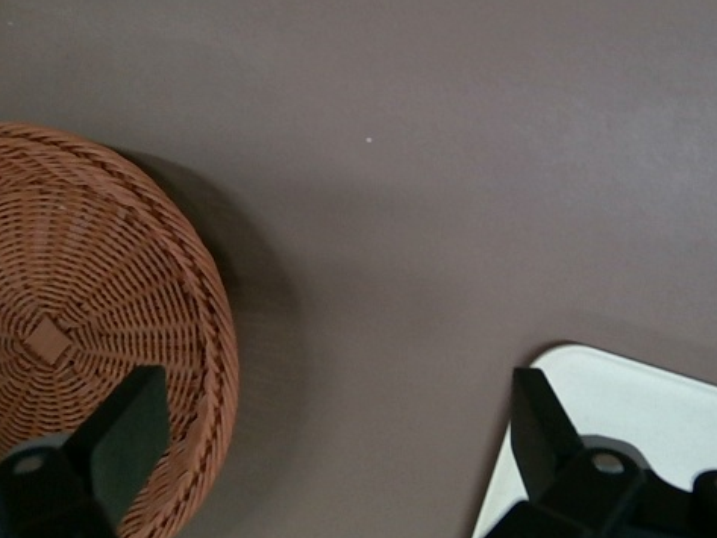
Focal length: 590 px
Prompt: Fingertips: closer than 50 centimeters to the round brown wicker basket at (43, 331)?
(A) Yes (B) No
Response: A

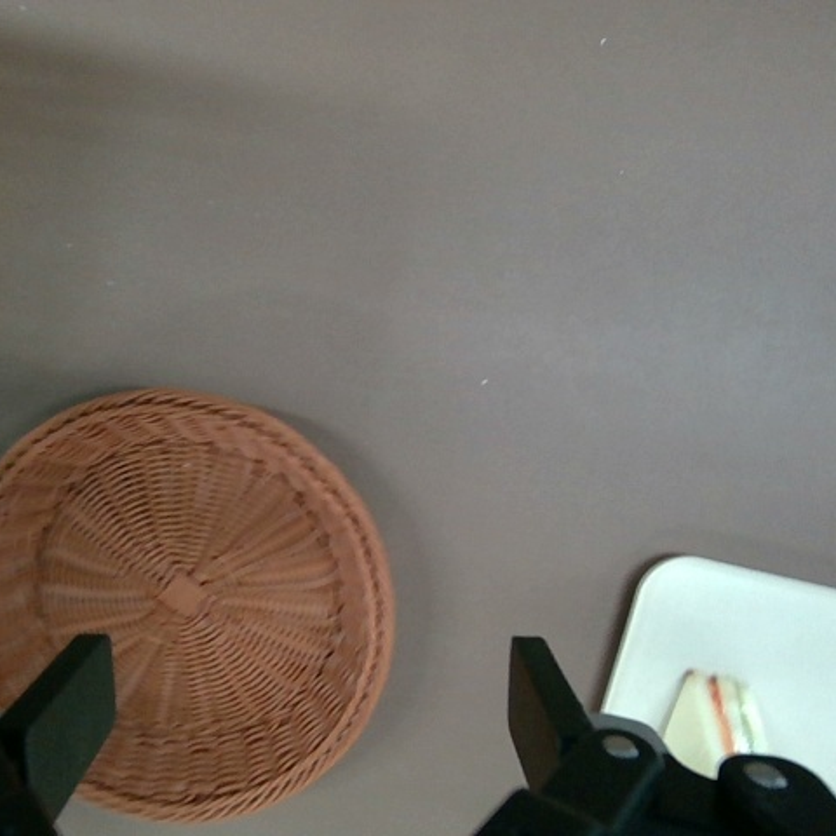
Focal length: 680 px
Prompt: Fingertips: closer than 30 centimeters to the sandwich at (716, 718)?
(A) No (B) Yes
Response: A

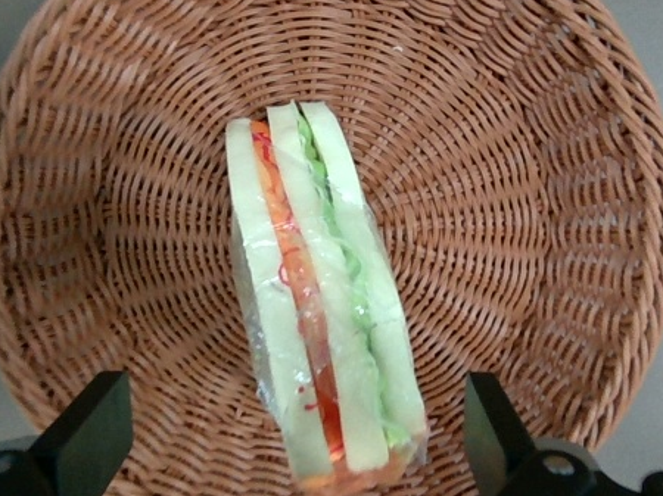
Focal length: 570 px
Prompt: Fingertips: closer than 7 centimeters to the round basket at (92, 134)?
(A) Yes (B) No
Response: B

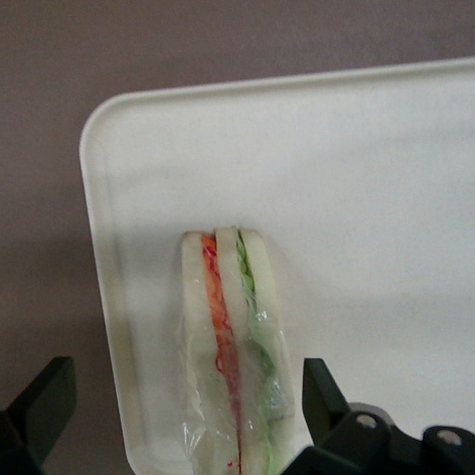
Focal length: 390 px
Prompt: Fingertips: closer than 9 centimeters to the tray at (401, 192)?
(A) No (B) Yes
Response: A

